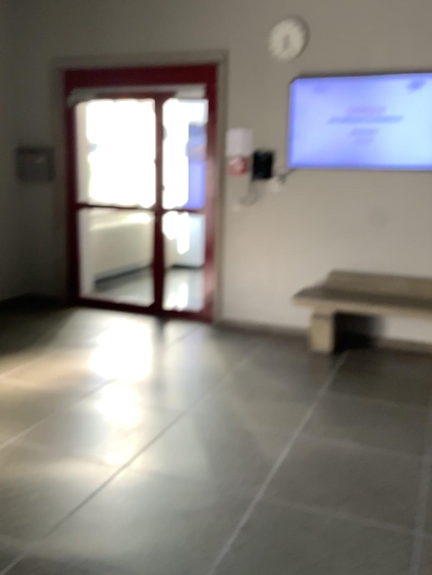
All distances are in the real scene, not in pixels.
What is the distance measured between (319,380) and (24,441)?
1.99 m

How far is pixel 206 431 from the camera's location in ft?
10.6

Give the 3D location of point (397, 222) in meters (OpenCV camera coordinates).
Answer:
(1.49, -0.53, 4.75)

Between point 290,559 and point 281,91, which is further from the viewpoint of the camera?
point 281,91

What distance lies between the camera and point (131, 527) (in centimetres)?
238

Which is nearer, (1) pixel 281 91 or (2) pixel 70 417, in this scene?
(2) pixel 70 417

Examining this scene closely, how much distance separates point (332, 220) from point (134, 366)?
2083 millimetres

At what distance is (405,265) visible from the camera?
4773mm

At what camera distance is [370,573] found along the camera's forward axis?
6.95ft

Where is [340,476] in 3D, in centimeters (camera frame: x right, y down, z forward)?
(59, 89, 275)

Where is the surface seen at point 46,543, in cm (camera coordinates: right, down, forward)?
(-65, 99, 228)

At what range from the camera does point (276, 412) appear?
350 cm

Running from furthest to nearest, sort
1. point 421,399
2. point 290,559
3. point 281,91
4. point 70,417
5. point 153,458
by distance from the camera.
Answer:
1. point 281,91
2. point 421,399
3. point 70,417
4. point 153,458
5. point 290,559

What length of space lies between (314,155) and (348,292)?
118 cm

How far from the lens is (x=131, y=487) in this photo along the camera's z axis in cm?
267

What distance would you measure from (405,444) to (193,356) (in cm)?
191

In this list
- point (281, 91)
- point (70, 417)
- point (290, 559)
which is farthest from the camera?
point (281, 91)

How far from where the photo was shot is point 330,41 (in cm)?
469

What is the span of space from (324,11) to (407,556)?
13.5ft

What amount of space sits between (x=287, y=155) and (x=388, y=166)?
2.80ft

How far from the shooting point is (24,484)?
2.69 m

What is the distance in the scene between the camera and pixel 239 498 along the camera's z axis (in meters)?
2.58
